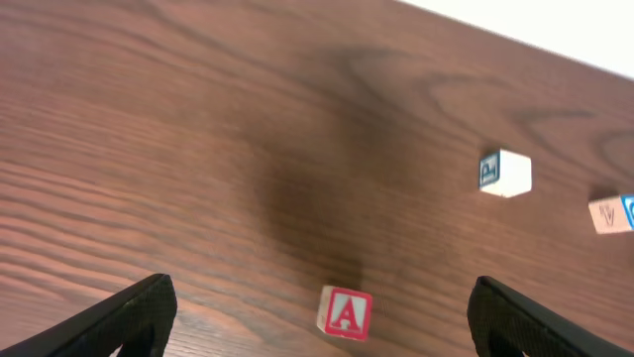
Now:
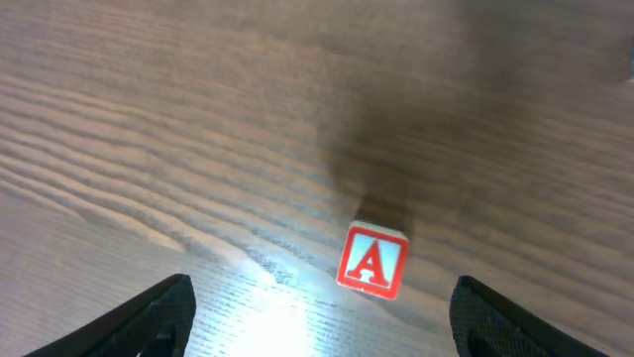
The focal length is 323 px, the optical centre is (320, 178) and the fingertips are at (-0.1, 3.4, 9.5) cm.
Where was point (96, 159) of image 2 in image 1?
[89, 240]
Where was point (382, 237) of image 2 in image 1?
[353, 294]
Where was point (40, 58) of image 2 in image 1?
[38, 146]
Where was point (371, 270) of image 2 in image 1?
[348, 319]
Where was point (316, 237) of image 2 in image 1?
[296, 301]
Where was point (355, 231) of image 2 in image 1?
[334, 291]
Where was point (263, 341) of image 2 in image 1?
out of view
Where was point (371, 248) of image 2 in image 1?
[347, 303]
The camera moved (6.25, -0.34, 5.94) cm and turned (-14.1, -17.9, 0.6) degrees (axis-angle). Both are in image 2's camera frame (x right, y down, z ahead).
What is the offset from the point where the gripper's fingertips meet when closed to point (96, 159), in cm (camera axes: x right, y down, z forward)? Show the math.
Match in image 1: (89, 240)
Lens distortion: small
With the camera's turn undone = (89, 240) rotated by (14.1, 17.9, -0.6) degrees = (220, 158)
Shift in x = 220 - 96 = 124 px
Pixels from centre = 220 - 320 = -100 px
Depth = (focal length * move right - pixels from centre * move ahead) / shift = (323 * 6.25 - (-100) * 5.94) / 124 = (2018.75 - (-594)) / 124 = 2612.75 / 124 = 21.1 cm
Right of the camera: about -14.8 cm
Down from the camera: about -1.3 cm
Offset = (right, down, depth) - fingertips = (-14.8, -1.3, 21.1) - (-0.1, 3.4, 9.5) = (-14.7, -4.7, 11.6) cm
Would closing now pinch that exact spot? no
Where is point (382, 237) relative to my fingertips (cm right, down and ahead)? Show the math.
Match in image 1: (353, 294)
Lens distortion: small
With the camera's turn undone = (353, 294) rotated by (14.1, 17.9, -0.6) degrees = (458, 214)
Shift in x = 458 - 382 = 76 px
Pixels from centre = 458 - 320 = 138 px
Depth = (focal length * move right - pixels from centre * move ahead) / shift = (323 * 6.25 - 138 * 5.94) / 76 = (2018.75 - 819.72) / 76 = 1199.03 / 76 = 15.8 cm
Right of the camera = (x - centre x) * depth / focal length = (382 - 320) * 15.8 / 323 = 3.0 cm
Down from the camera = (y - centre y) * depth / focal length = (237 - 178) * 15.8 / 323 = 2.9 cm
Offset = (right, down, depth) - fingertips = (3.0, 2.9, 15.8) - (-0.1, 3.4, 9.5) = (3.1, -0.5, 6.3) cm
Would closing now pinch that exact spot? no
